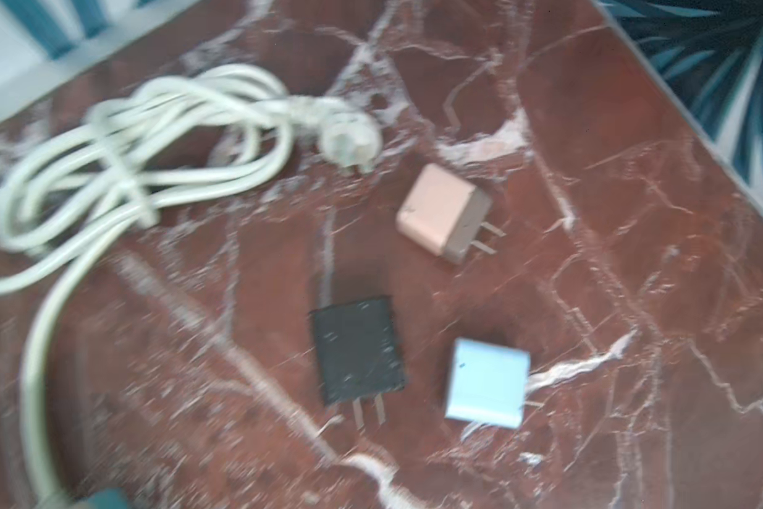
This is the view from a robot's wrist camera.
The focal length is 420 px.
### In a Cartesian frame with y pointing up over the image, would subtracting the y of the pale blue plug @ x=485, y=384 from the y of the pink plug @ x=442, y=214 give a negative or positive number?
positive

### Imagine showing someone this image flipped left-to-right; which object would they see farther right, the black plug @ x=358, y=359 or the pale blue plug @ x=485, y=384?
the black plug

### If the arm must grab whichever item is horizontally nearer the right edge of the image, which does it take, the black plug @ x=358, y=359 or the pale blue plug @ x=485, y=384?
the pale blue plug

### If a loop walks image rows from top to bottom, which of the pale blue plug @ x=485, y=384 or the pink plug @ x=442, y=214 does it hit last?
the pale blue plug

